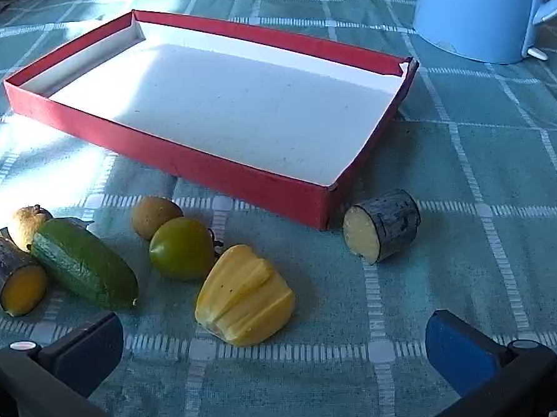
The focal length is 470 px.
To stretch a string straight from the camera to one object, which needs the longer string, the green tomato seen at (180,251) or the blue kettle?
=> the blue kettle
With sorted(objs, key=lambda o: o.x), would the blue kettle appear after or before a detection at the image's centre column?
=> after
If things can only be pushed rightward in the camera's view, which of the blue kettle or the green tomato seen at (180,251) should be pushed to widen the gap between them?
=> the blue kettle
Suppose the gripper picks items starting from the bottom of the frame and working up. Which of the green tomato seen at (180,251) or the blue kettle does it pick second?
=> the blue kettle
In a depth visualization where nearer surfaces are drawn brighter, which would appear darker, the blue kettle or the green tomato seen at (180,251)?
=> the blue kettle
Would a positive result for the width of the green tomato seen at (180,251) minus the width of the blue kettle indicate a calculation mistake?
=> yes
